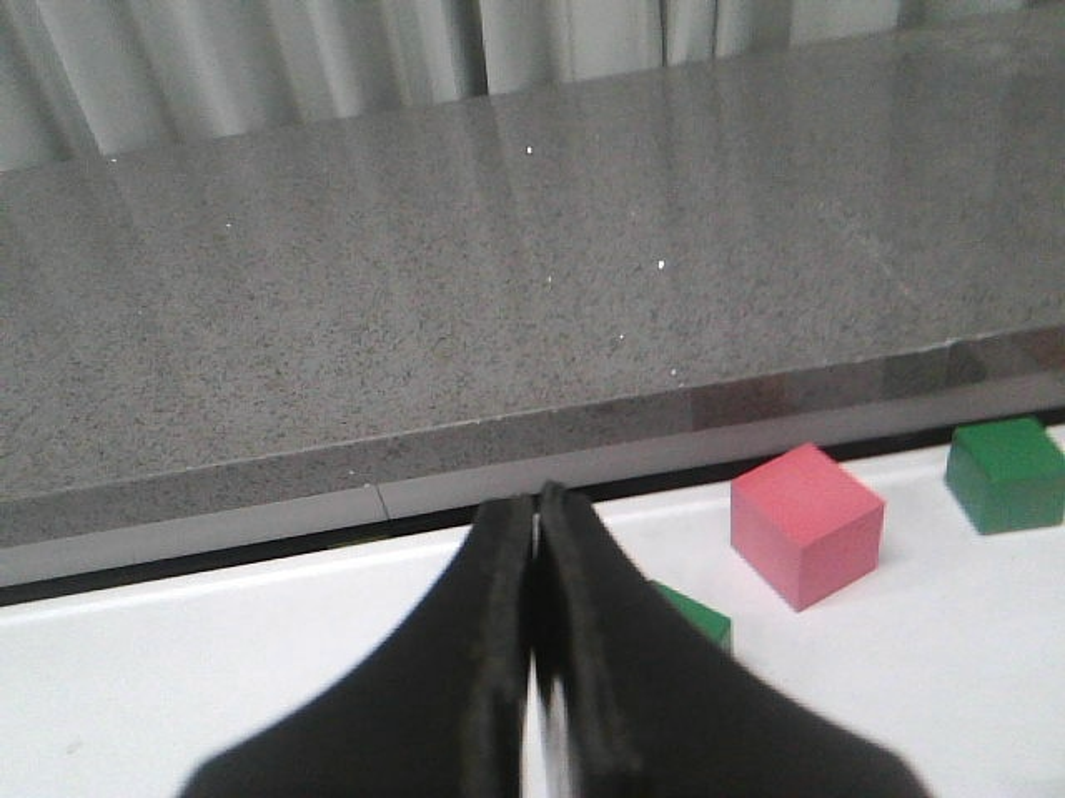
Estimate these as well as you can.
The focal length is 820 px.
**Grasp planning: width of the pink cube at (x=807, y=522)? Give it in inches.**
Best guess: 3.3 inches.

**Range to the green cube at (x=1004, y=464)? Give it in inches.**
Approximately 18.8 inches.

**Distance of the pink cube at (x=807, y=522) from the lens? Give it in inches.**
17.8 inches from the camera.

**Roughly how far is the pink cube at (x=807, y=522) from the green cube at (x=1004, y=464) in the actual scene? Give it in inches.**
The distance is about 5.0 inches.

